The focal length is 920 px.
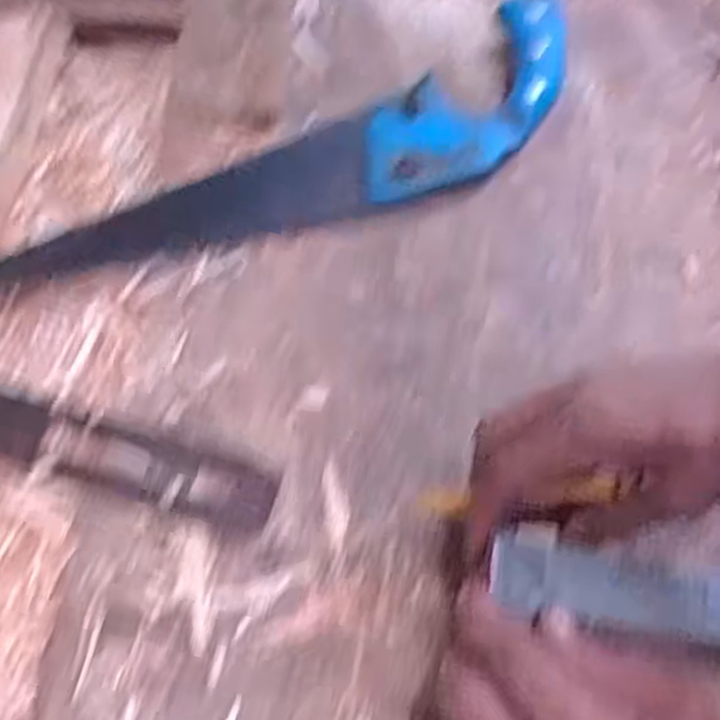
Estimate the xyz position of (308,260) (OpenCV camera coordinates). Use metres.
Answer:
(-0.030, -0.059, 0.545)

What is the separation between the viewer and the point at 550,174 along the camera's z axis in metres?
0.569

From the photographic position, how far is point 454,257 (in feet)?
1.795

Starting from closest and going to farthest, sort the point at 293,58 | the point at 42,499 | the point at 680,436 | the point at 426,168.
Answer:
the point at 680,436
the point at 42,499
the point at 426,168
the point at 293,58

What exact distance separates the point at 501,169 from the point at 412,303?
0.338ft

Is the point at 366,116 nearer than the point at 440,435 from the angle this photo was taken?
No

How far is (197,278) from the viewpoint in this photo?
1.790 feet

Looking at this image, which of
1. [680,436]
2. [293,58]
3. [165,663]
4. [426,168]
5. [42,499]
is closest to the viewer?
[680,436]

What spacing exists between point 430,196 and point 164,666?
11.95 inches

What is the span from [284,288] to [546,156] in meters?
0.186

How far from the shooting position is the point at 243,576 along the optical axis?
46.6 centimetres

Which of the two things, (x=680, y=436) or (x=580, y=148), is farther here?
(x=580, y=148)

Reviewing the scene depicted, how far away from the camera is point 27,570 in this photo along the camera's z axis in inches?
19.12

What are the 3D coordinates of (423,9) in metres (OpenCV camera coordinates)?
(0.044, -0.242, 0.633)

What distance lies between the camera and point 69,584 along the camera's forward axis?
1.563 feet

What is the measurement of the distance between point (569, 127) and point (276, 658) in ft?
1.205

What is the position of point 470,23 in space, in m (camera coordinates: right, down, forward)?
(0.075, -0.226, 0.614)

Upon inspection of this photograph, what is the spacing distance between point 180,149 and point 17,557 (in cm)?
28.8

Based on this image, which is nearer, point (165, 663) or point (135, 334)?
point (165, 663)

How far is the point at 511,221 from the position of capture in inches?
21.76

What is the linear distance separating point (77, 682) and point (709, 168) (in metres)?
0.473

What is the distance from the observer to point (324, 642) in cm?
44.9

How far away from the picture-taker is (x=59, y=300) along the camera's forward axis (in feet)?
1.804
